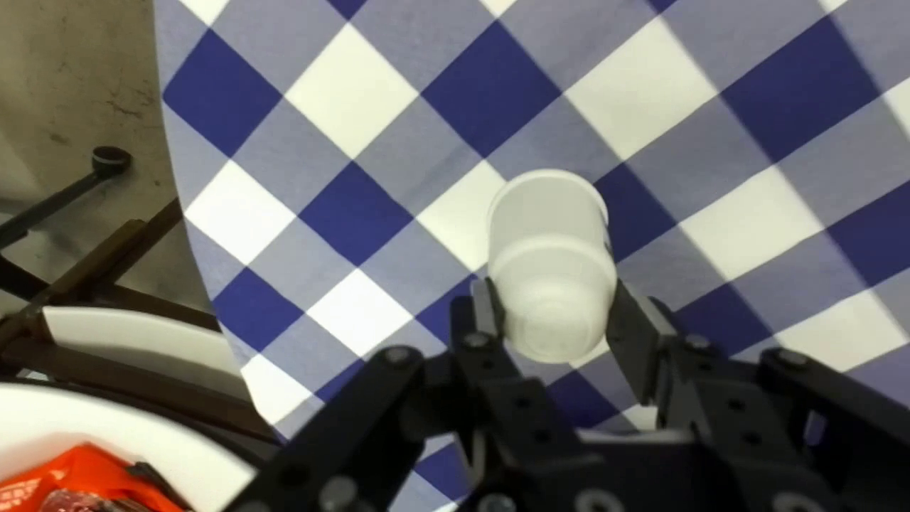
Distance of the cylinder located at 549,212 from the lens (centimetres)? about 16.9 cm
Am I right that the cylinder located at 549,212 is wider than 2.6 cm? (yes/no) yes
